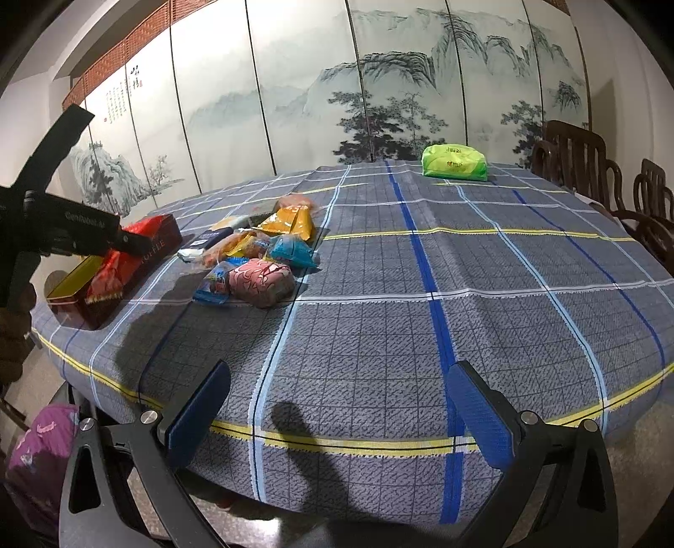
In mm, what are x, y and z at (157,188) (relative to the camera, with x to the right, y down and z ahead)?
(-1218, -660, 1353)

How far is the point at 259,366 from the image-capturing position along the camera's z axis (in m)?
0.15

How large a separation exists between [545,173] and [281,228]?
1.36 metres

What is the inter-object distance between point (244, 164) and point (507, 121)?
4.624 feet

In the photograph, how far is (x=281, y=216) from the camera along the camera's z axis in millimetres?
281

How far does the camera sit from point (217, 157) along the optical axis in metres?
1.19

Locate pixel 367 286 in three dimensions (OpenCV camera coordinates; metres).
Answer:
(0.023, 0.000, 0.204)

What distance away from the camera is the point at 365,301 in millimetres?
190

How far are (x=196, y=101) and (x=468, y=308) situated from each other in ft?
5.15

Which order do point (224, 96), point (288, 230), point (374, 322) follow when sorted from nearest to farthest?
point (374, 322) → point (288, 230) → point (224, 96)

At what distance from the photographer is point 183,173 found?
1.26 m

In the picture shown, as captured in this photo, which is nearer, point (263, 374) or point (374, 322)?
point (263, 374)

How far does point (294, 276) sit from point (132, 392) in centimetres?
17.2

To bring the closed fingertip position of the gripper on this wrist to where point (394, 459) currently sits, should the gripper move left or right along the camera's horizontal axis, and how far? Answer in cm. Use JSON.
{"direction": "right", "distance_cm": 2.4}

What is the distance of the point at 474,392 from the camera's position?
8.0 cm

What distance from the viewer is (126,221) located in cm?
151.7

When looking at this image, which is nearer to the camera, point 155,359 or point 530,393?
point 530,393

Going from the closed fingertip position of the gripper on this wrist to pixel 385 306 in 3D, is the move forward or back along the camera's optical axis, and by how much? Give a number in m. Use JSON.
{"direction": "forward", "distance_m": 0.052}

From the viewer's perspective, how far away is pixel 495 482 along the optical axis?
0.244ft

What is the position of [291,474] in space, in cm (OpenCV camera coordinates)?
(-2.2, 8.9, 9.7)

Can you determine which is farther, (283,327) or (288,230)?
(288,230)

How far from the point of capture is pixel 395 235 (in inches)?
10.60

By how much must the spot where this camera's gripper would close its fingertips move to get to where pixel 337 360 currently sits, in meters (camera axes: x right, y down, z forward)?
(-0.001, 0.007, 0.019)

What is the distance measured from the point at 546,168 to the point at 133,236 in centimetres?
150.6

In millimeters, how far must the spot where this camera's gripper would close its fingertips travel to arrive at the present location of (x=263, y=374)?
51

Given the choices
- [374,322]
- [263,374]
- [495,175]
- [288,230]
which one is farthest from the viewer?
[495,175]

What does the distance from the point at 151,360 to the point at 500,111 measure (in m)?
1.54
